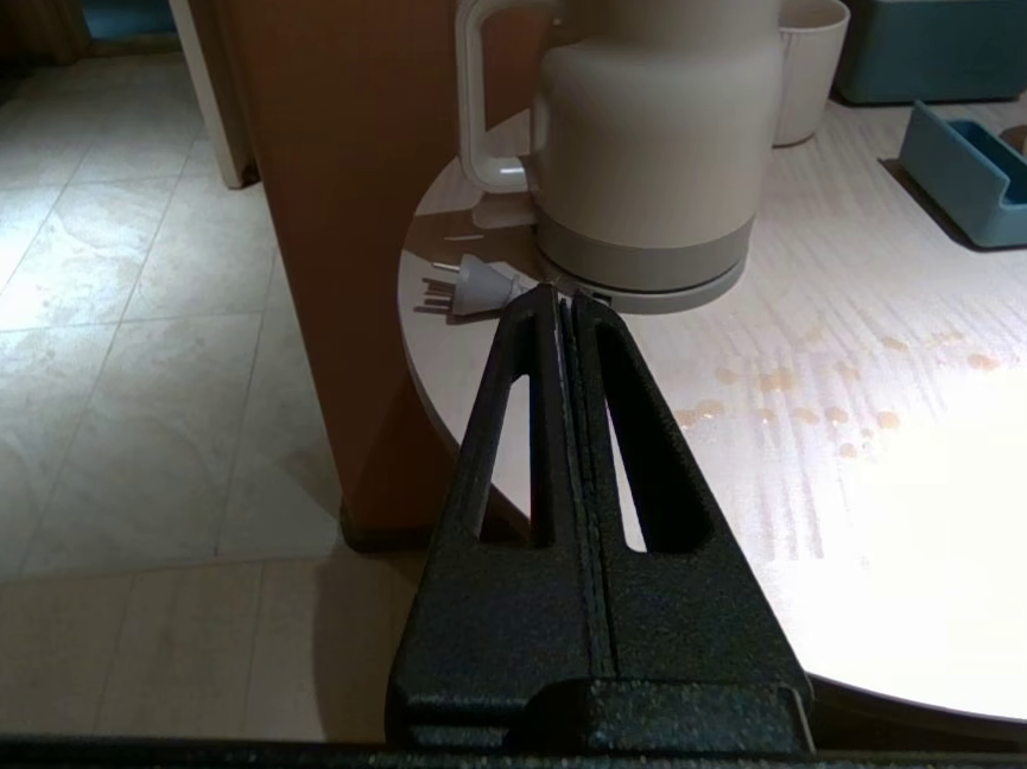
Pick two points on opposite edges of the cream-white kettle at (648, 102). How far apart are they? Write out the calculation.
Physical size ≈ 17.8 cm
Edge pixels: (459, 61), (773, 130)
Size in the image = √((773 - 459)² + (130 - 61)²) = 321 px
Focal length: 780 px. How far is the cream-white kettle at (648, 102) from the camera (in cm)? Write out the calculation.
Depth = focal length × physical size / size in the image = 780 × 17.8 / 321 = 43.3 cm
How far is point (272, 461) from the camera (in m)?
1.337
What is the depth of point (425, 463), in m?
1.104
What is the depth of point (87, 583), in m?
1.177
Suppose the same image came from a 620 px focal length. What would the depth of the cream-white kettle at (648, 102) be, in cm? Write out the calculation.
Depth = focal length × physical size / size in the image = 620 × 17.8 / 321 = 34.4 cm
